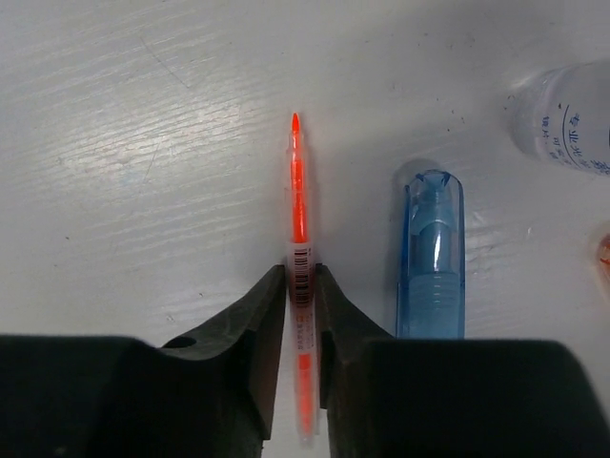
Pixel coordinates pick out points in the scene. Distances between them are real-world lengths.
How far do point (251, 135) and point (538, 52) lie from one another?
3.98 inches

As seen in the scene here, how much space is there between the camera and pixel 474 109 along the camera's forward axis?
0.129 m

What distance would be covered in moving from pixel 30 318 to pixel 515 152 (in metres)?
0.205

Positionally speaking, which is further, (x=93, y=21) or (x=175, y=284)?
(x=175, y=284)

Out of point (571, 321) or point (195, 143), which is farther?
point (571, 321)

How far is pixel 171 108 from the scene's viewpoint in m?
0.130

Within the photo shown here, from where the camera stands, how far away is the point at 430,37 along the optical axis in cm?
12.2

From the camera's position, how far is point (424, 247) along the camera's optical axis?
0.133 metres

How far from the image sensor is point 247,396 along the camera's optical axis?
0.067 metres

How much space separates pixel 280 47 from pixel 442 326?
0.115 meters

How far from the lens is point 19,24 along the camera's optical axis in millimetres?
122

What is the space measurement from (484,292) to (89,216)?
0.521 ft

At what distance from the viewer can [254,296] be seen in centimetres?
10.8

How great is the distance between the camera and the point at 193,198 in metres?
0.140

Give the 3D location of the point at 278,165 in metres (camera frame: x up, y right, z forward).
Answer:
(0.022, -0.012, 0.136)

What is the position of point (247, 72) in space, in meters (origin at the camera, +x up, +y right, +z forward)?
(0.052, -0.022, 0.126)

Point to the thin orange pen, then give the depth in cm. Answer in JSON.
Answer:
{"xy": [297, 200], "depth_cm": 13.8}
